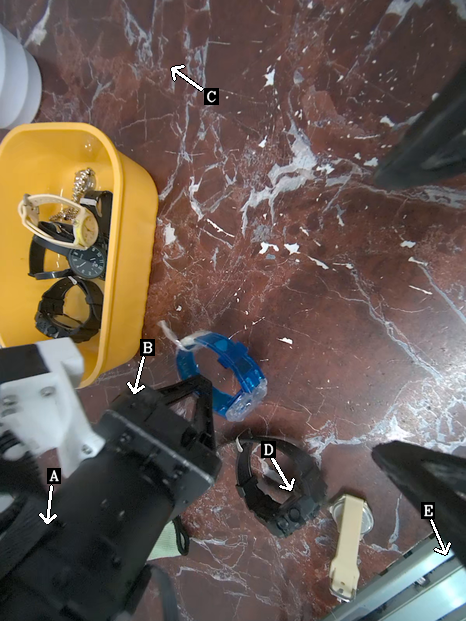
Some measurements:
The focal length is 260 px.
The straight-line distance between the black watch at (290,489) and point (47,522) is 21.3 cm.
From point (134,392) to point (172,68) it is 30.2 cm.
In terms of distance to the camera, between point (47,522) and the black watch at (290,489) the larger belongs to the black watch at (290,489).
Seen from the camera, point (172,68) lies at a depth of 26.1 cm.
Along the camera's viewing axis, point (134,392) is 15.0 cm out.
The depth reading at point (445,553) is 20.9 cm.
